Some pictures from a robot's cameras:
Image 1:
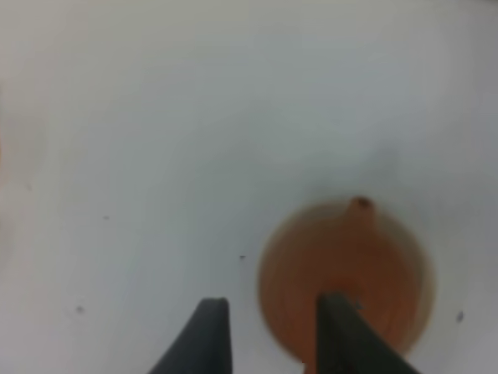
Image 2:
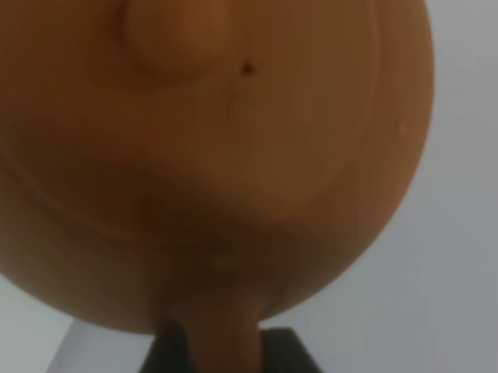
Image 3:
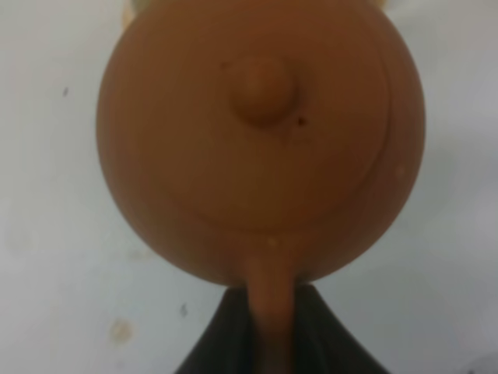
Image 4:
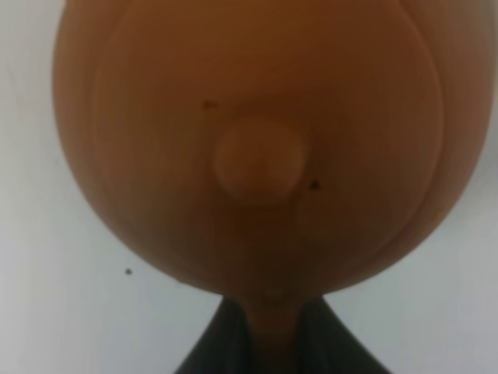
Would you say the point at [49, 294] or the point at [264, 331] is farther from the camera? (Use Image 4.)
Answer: the point at [49, 294]
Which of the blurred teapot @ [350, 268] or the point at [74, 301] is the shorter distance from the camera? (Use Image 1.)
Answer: the blurred teapot @ [350, 268]
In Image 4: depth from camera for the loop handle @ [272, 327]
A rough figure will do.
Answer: 101 millimetres
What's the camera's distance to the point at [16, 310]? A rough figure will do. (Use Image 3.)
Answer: 247 millimetres
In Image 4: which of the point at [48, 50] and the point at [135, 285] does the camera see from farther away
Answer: the point at [135, 285]
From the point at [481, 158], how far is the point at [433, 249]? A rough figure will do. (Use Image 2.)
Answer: 59 millimetres
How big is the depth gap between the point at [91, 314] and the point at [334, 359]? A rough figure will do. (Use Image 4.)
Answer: 105 millimetres
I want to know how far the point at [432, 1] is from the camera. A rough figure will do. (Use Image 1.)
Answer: 337 millimetres
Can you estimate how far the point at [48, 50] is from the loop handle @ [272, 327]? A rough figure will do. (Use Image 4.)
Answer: 112 millimetres
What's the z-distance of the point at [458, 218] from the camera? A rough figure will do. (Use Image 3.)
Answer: 261 millimetres
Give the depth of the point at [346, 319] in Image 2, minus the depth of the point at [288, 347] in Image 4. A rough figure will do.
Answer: 345 millimetres
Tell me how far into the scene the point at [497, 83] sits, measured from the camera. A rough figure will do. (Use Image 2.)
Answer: 421 millimetres
